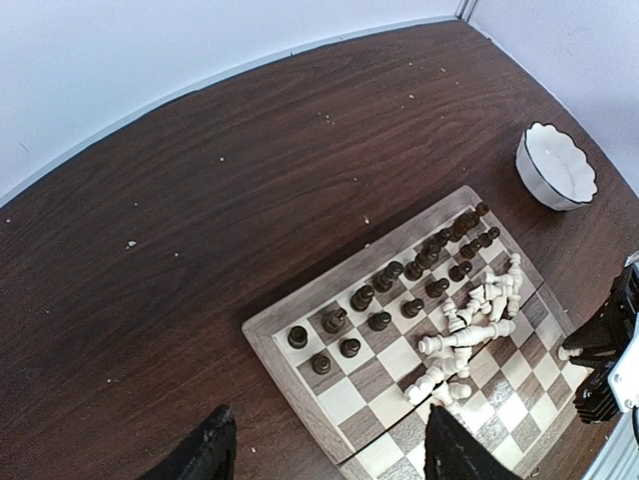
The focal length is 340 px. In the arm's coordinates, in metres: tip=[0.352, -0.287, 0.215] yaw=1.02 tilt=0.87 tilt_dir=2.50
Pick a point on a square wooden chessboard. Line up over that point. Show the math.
Square wooden chessboard: pixel (353, 409)
Spot straight below the gripper: (308, 408)
Offset right in the image ≈ 0.038 m
Offset up in the image ≈ -0.001 m
Image right, in the arm's axes = (cos(yaw), sin(yaw)) = (cos(1.02), sin(1.02)) = (0.523, 0.852)
Image up, in the arm's axes = (-sin(yaw), cos(yaw)) = (-0.852, 0.523)
Move = offset right · image right + offset up · image up = 0.038 · (0.523, 0.852) + (-0.001) · (-0.852, 0.523) = (0.021, 0.032) m
New position = tip + move = (0.352, -0.287) + (0.021, 0.032) = (0.373, -0.255) m
Distance to move = √(0.021² + 0.032²) = 0.038 m
Lined up before moving (within 0.02 m)? 0.038 ≥ 0.02, so no
